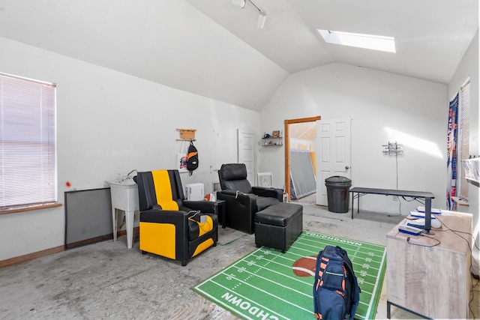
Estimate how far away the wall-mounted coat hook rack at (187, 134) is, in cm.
449.6
